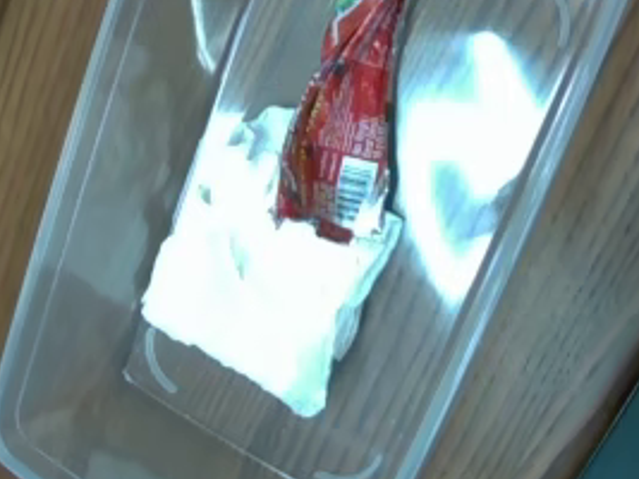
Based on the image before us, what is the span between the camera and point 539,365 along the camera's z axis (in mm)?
373

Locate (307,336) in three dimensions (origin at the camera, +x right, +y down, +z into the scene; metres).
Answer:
(-0.006, 0.047, 0.384)

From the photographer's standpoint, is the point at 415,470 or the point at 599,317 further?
the point at 415,470

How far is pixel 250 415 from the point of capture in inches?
16.82

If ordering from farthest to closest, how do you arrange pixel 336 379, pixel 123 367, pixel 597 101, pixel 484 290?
pixel 123 367, pixel 336 379, pixel 484 290, pixel 597 101

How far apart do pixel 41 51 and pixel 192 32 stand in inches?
4.86

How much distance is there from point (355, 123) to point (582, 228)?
0.114 m

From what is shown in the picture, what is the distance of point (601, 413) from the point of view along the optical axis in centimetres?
36.7

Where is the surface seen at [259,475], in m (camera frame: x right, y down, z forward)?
(-0.033, 0.129, 0.430)

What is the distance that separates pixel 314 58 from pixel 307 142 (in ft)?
0.206

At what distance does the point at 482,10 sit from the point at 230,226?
157mm

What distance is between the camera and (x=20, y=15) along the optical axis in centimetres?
44.6

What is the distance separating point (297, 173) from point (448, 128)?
78mm

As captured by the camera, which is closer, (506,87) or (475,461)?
(506,87)

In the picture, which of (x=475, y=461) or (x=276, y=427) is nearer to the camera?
(x=475, y=461)

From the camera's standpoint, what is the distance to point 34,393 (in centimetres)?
37.1

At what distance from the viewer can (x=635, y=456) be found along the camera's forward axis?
1.187 ft

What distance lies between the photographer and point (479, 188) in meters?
0.371

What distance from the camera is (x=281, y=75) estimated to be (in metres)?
0.396

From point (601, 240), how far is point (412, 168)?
9.2cm

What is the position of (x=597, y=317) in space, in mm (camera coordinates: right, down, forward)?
(126, 35, 362)

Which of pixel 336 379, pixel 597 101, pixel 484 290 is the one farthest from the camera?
pixel 336 379

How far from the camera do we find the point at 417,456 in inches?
15.40
